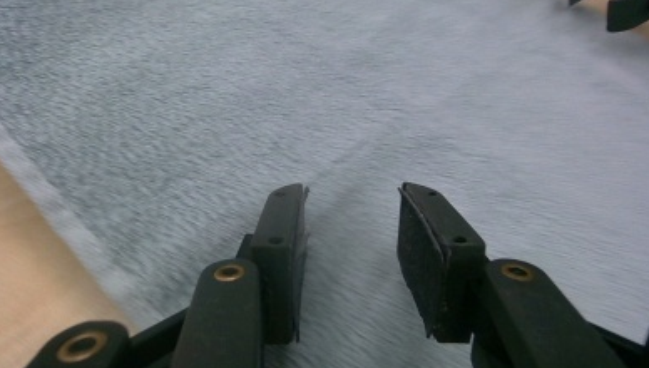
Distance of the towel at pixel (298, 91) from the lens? 6.9 in
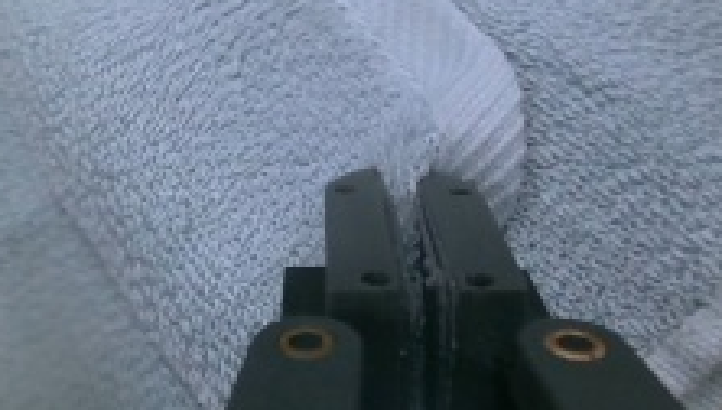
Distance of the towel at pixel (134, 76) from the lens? 6.7 in
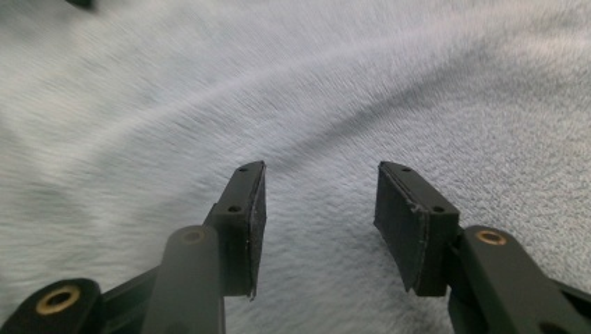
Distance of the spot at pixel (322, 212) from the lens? 5.4 in
